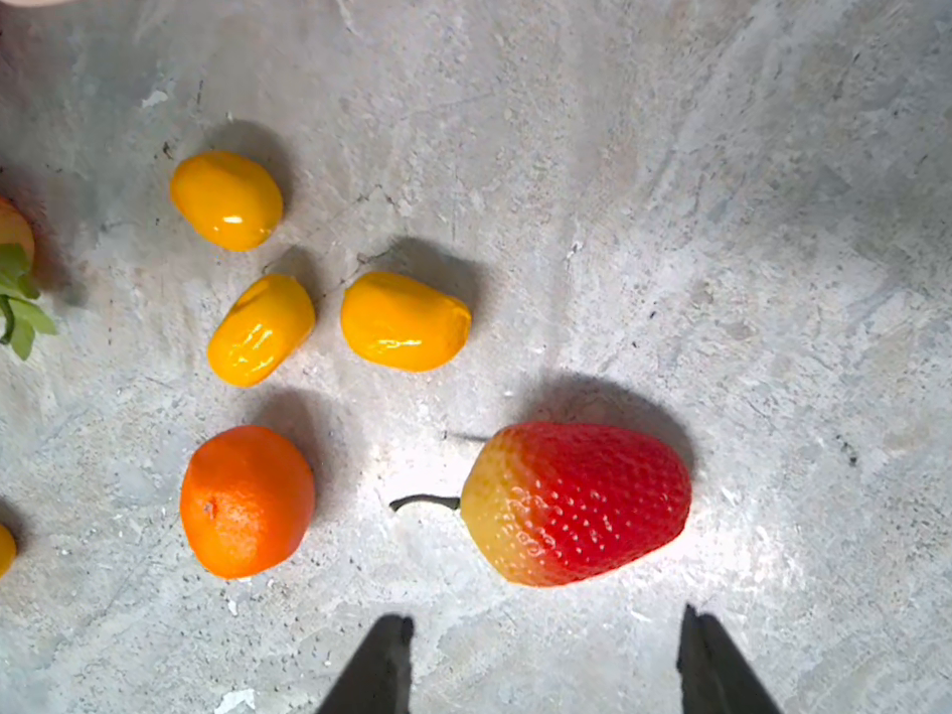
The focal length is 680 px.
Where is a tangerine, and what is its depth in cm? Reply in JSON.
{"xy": [249, 477], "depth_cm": 20.5}
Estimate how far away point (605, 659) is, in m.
0.20
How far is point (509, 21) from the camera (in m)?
0.19
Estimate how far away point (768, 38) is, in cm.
17.4
